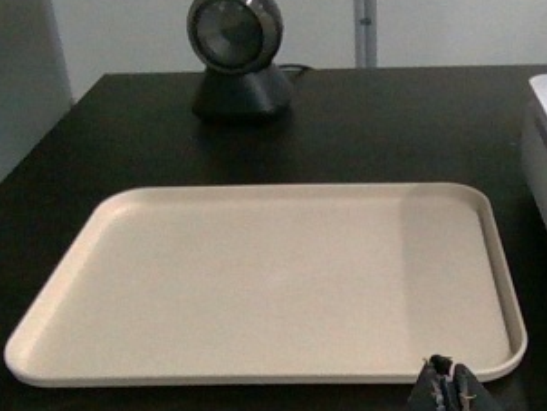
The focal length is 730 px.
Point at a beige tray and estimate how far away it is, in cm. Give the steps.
Pixel: (285, 281)
Endpoints: (45, 287), (510, 281)
Size in pixels = sqrt((510 - 45)**2 + (287 - 281)**2) = 465 px
Physical size ~ 30.6 cm
Distance from the camera = focal length * physical size / size in pixels = 730 * 30.6 / 465 = 48.0 cm
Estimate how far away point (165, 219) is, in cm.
57.2
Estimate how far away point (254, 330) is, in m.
0.453
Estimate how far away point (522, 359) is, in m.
0.421
